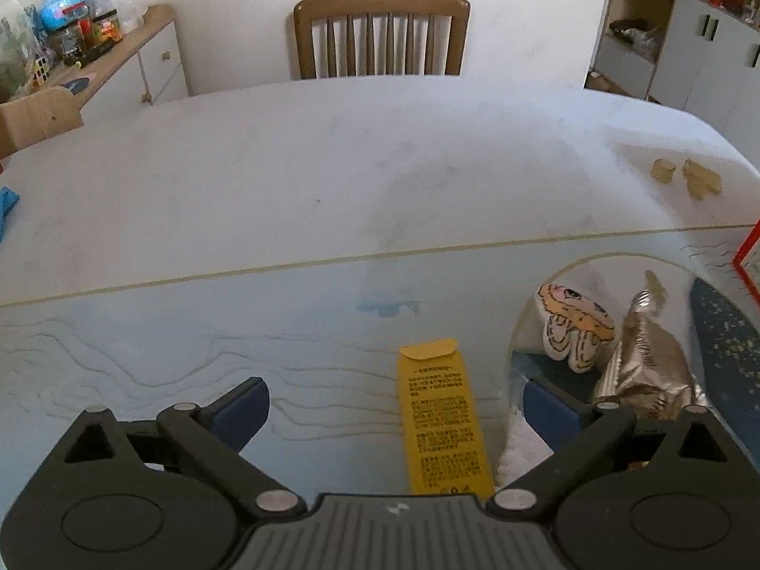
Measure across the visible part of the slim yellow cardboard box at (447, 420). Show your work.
Actual size ~ 3.3 cm
Endpoints: (403, 430), (477, 415)
Size in pixels = sqrt((477 - 403)**2 + (430 - 415)**2) = 76 px
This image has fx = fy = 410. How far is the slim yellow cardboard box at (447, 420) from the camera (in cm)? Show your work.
Depth = focal length * actual size / size in pixels = 410 * 3.3 / 76 = 17.8 cm
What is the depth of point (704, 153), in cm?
42.5
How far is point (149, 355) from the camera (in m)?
0.212
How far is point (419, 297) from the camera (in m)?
0.248
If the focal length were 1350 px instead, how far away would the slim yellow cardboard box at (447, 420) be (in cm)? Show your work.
Depth = focal length * actual size / size in pixels = 1350 * 3.3 / 76 = 58.6 cm
